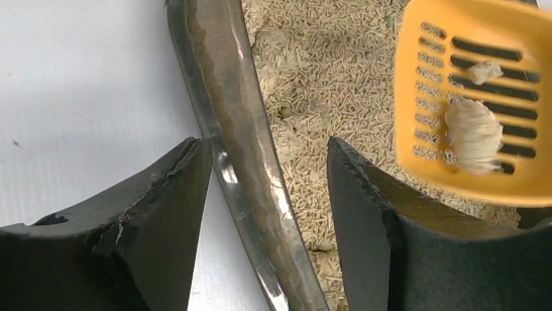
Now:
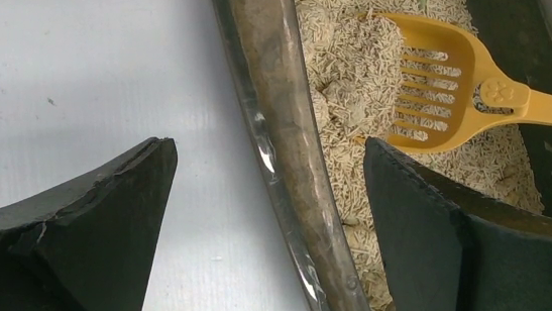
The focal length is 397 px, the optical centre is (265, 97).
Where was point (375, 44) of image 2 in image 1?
[340, 68]
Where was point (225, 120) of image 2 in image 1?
hidden
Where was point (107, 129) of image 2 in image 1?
[75, 168]
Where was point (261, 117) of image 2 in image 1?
[226, 155]
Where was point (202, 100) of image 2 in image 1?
[171, 132]
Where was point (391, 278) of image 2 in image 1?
on the gripper
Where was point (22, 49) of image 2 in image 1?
out of view
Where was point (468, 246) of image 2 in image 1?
on the gripper
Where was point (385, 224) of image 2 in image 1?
on the gripper
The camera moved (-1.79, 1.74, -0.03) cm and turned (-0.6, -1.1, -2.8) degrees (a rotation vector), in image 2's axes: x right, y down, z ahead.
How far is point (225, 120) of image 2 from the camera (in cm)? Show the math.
In image 1: hidden, so can't triangulate
Depth ≈ 29.7 cm
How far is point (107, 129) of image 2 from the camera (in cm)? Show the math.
In image 1: (75, 168)
Lens distortion: small
With the camera's turn undone = (75, 168) rotated by (0.6, 1.1, 2.8) degrees = (81, 154)
Disparity in x = 81 - 107 = -26 px
Pixels from centre = 81 - 265 = -184 px
Depth = (focal length × move right - pixels from centre × move ahead) / disparity = (397 × (-1.79) - (-184) × (-0.03)) / (-26) = (-710.63 - 5.52) / (-26) = -716.15 / (-26) = 27.5 cm
